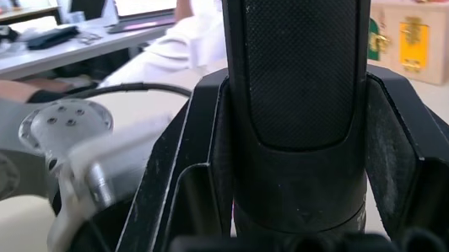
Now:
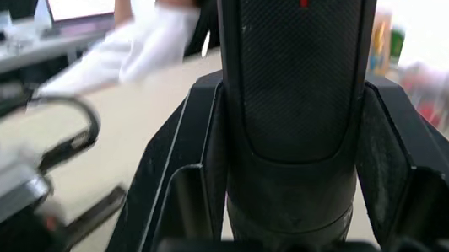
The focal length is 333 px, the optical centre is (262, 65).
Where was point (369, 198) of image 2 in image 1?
on the gripper
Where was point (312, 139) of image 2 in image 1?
on the gripper
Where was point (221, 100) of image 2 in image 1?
on the gripper
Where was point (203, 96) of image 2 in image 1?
on the gripper
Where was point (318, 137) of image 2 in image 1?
on the gripper
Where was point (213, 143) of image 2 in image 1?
on the gripper
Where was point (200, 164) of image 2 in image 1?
on the gripper
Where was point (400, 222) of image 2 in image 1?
on the gripper
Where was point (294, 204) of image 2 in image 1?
on the gripper
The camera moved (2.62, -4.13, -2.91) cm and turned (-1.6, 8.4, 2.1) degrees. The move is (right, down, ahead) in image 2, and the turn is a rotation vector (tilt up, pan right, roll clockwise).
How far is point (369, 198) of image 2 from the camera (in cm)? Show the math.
In image 1: it moves with the camera, so can't triangulate
Estimated depth ≈ 7.4 cm
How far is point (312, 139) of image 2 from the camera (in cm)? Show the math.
In image 1: it moves with the camera, so can't triangulate
Estimated depth ≈ 7.6 cm
